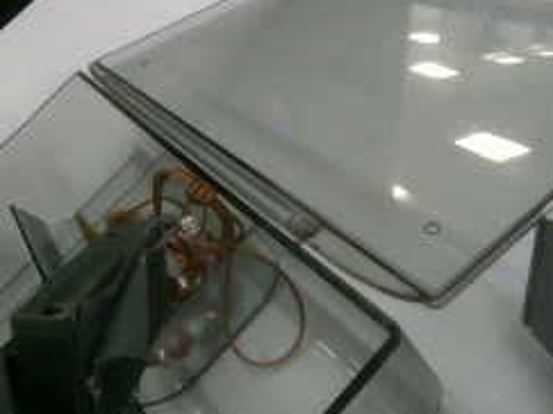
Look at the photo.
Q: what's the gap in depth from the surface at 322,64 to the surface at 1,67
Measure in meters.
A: 0.211 m
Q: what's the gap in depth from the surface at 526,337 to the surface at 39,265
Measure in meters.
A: 0.064 m
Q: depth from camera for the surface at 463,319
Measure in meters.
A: 0.121 m
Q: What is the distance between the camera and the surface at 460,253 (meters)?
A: 0.128 m
